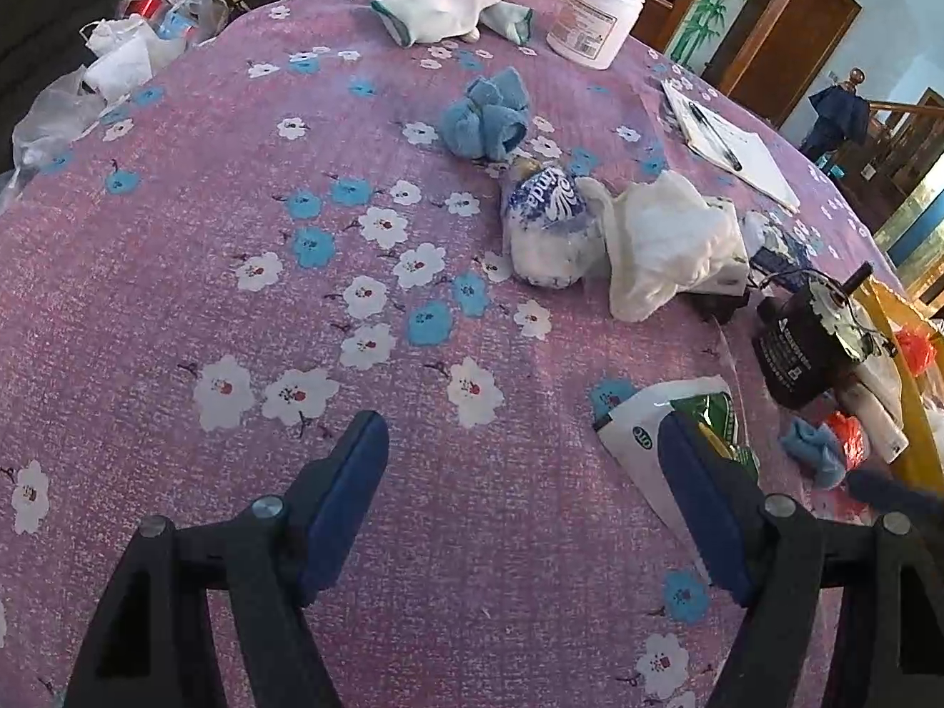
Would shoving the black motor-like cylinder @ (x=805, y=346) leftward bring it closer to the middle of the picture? yes
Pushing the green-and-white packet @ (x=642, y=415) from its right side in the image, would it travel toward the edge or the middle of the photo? the middle
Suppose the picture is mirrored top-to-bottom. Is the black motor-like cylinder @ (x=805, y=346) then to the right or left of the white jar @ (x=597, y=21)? right
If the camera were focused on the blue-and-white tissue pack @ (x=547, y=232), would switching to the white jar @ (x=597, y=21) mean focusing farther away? yes
